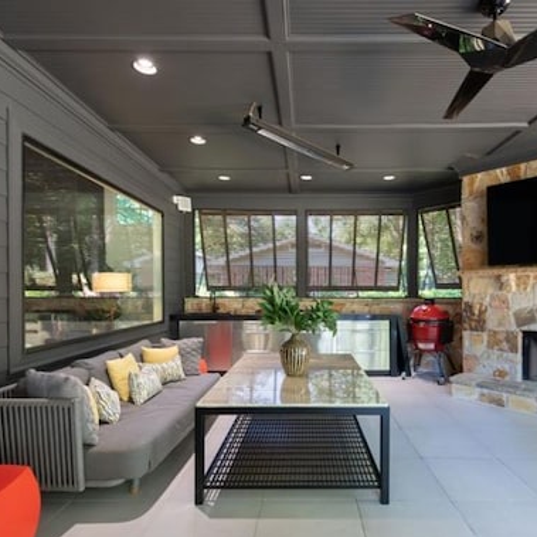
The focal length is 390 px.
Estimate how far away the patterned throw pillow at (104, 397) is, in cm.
272.7
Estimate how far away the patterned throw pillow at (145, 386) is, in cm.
328.4
